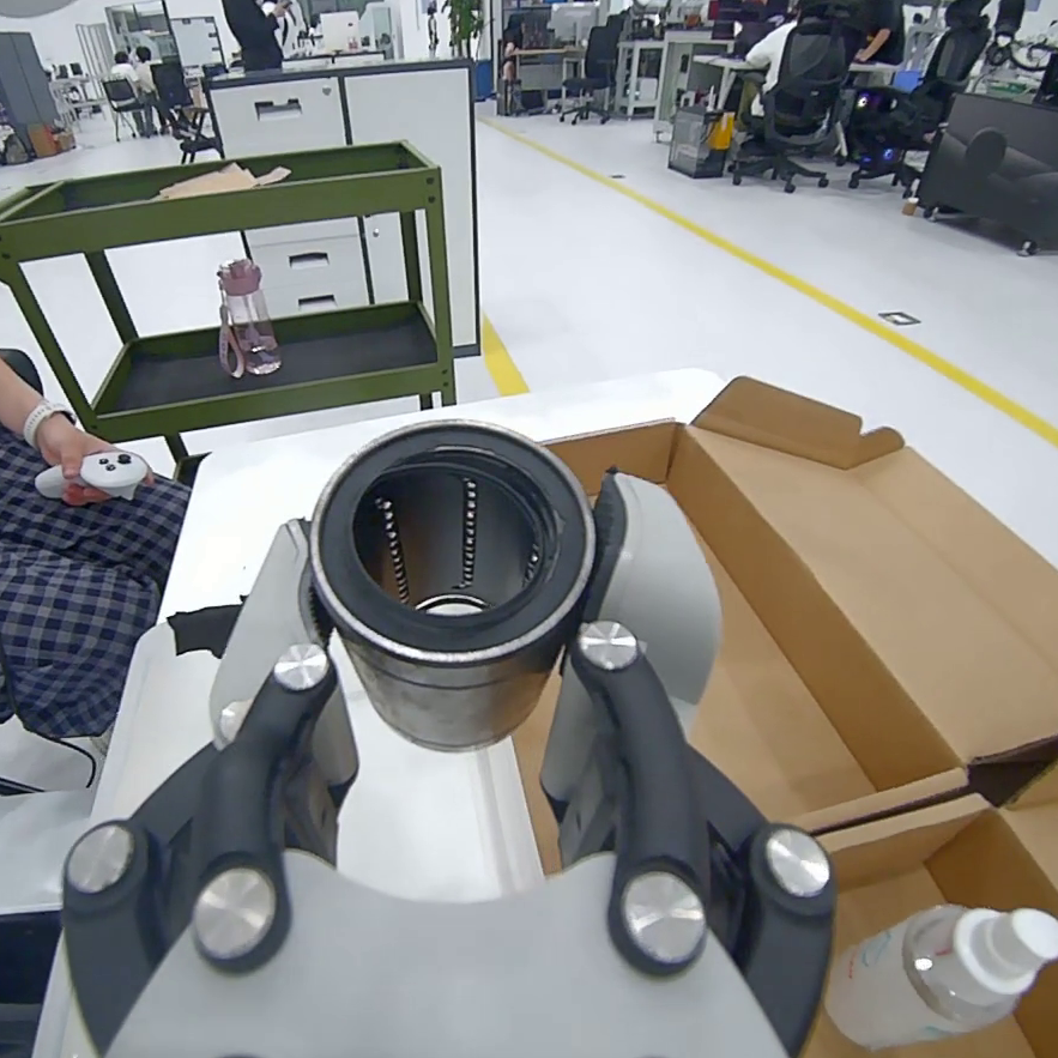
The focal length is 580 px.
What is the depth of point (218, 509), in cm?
56.4
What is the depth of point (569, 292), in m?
2.402
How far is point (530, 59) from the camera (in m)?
5.123
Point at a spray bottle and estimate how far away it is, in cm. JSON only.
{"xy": [938, 973], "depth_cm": 17.4}
